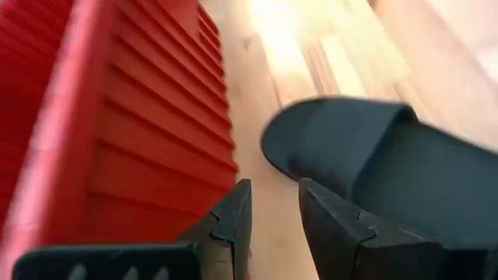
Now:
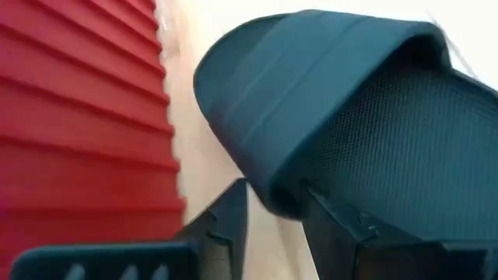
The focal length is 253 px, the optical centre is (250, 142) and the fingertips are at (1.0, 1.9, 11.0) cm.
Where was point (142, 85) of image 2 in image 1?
[216, 132]
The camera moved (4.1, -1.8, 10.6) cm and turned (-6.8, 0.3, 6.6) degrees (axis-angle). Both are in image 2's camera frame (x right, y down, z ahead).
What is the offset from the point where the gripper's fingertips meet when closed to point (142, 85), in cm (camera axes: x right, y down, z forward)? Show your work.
In image 1: (216, 132)
Lens distortion: small
Corrected for the turn = (216, 132) rotated by (6.8, -0.3, -6.6) degrees = (212, 106)
Parallax in x = 212 - 142 = 70 px
Pixels from centre = 212 - 250 = -38 px
Depth = (focal length · move right - pixels from centre · move ahead) / parallax = (253 · 4.1 - (-38) · 10.6) / 70 = (1037.3 - (-402.8)) / 70 = 1440.1 / 70 = 20.6 cm
Right of the camera = (x - centre x) · depth / focal length = (142 - 250) · 20.6 / 253 = -8.8 cm
Down from the camera = (y - centre y) · depth / focal length = (85 - 142) · 20.6 / 253 = -4.6 cm
Offset = (right, down, depth) - fingertips = (-8.8, -4.6, 20.6) - (1.0, 1.9, 11.0) = (-9.8, -6.5, 9.6) cm
Would closing now pinch that exact spot? no
